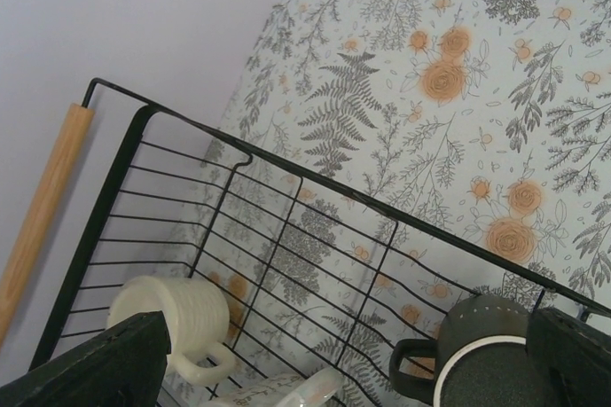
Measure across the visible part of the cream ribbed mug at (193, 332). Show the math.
True span ≈ 13.6 cm
Endpoints: (129, 281), (234, 364)
Span in the image = √((234 - 129)² + (364 - 281)²) = 134 px
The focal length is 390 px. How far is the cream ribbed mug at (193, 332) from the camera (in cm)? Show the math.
Depth = focal length × true span / span in the image = 390 × 13.6 / 134 = 39.6 cm
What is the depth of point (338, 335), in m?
0.40
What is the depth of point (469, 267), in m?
0.35
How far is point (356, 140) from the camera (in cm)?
42.5
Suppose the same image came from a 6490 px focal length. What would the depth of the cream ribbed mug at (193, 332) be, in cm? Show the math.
Depth = focal length × true span / span in the image = 6490 × 13.6 / 134 = 658.7 cm
